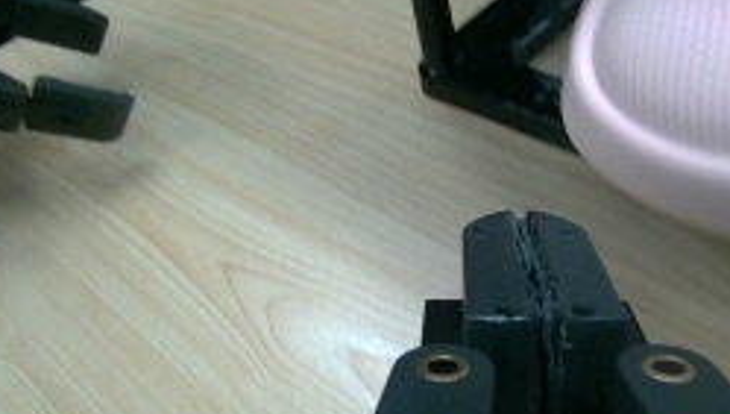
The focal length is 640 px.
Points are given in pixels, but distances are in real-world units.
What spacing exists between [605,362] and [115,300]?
0.229m

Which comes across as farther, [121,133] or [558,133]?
[121,133]

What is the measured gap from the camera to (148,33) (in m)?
0.415

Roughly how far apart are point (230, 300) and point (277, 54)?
0.543 ft

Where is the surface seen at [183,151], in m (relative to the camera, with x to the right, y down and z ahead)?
(-0.085, -0.027, 0.324)

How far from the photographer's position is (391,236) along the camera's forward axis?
0.252m

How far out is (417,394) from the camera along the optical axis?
0.216ft

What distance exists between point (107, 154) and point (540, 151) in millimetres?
213

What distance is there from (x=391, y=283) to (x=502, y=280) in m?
0.149

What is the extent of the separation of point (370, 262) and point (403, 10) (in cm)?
18.2

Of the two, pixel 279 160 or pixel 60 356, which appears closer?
pixel 60 356

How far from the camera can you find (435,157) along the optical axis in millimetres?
277

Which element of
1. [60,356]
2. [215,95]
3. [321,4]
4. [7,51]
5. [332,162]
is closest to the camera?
[60,356]

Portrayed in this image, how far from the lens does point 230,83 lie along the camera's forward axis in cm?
35.6

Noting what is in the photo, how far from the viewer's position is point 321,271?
249 mm

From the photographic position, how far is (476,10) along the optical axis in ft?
1.150

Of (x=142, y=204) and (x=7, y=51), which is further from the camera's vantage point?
(x=7, y=51)

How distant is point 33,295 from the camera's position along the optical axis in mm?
281

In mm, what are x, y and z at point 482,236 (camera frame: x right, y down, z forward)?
(20, 5, 108)

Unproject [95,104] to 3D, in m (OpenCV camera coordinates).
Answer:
(-0.114, -0.044, 0.297)

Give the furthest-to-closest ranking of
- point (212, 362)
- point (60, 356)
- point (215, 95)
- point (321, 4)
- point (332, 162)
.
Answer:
point (321, 4) > point (215, 95) > point (332, 162) > point (60, 356) > point (212, 362)

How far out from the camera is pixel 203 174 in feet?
1.011

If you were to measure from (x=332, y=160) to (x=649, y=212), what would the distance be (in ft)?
0.455
